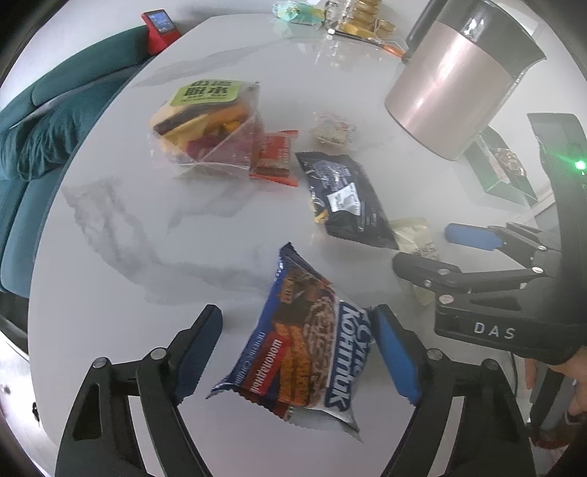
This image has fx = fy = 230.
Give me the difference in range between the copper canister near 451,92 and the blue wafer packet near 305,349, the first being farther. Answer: 7.2 cm, approximately.
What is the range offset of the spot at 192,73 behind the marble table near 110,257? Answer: I'd say 9.5 cm.
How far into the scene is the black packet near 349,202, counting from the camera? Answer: Somewhere near 14.3 cm.
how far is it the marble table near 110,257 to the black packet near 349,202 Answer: roughly 16.5 cm
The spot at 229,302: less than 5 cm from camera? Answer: no
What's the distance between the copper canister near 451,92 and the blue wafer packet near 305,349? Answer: Roughly 28.1 cm.
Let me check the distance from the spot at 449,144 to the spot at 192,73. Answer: approx 34.6 cm
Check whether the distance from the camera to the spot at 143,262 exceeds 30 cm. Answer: no
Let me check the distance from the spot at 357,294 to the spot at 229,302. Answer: I get 7.9 cm.
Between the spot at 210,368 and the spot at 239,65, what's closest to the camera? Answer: Looks like the spot at 210,368.
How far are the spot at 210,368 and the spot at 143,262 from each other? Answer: Roughly 7.6 cm in a straight line.
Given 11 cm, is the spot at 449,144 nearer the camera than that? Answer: no
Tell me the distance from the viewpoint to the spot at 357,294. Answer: Maybe 14.0 cm.
